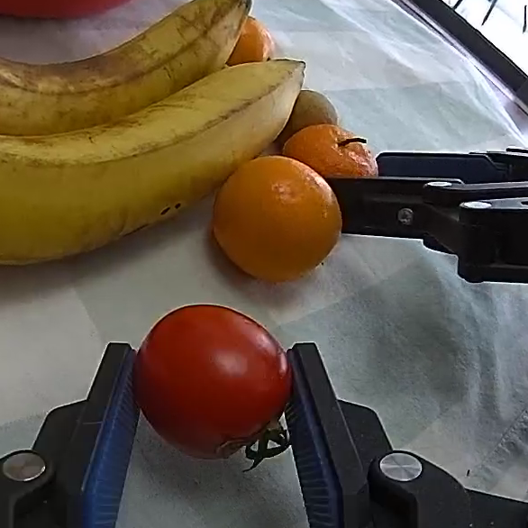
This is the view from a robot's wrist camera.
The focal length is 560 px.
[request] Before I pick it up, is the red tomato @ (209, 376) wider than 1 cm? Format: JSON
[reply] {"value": true}
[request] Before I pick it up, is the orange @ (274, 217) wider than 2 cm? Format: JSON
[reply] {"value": true}
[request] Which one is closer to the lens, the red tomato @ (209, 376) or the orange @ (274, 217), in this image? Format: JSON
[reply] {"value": "red tomato"}
